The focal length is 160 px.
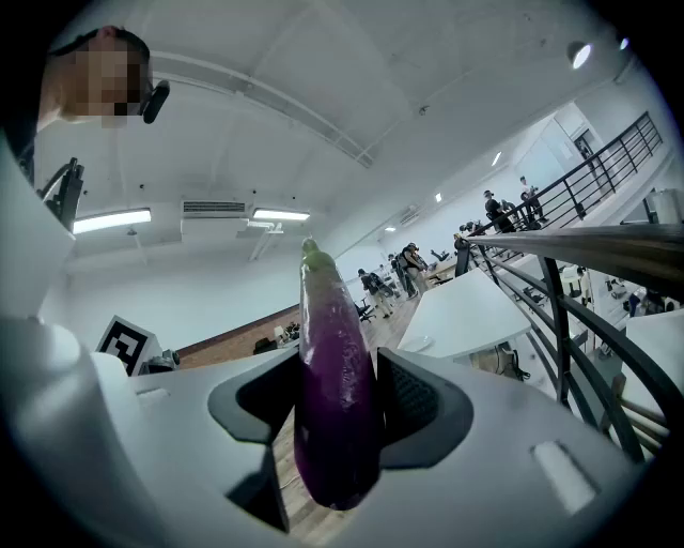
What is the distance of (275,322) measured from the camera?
343.5 centimetres

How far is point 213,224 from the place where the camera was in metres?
1.986

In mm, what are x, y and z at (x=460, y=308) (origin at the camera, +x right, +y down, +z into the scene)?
(688, 213, 810)

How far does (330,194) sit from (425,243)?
527.9cm

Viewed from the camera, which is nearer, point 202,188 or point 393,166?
point 202,188

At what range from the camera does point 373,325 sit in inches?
167.97

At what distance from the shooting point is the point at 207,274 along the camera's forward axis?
2782 millimetres

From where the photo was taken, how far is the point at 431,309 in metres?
1.065

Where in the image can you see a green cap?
[310,247]

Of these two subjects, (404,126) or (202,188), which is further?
(404,126)

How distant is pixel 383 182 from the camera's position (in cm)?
328.9

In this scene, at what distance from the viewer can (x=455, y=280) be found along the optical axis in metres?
1.353

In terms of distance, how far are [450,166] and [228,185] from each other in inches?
158.78

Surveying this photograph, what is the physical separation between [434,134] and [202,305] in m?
5.589

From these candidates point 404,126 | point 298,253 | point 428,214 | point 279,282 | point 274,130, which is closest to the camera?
point 274,130

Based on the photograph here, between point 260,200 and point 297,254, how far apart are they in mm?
2061

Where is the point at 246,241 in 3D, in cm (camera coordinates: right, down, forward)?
(-234.8, -75.9, 358.7)

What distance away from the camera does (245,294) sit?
320.1 cm
